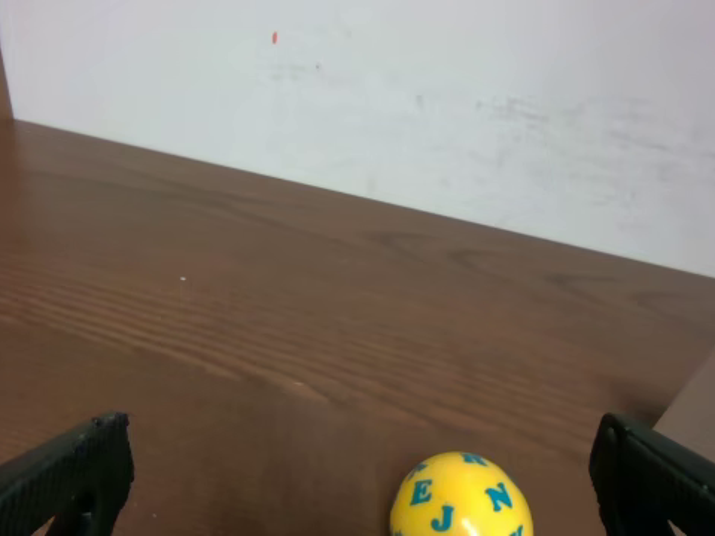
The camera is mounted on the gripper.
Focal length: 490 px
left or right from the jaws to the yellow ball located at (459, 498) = right
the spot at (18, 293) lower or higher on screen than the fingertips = higher
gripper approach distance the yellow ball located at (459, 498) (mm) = 72
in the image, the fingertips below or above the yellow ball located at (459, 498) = above
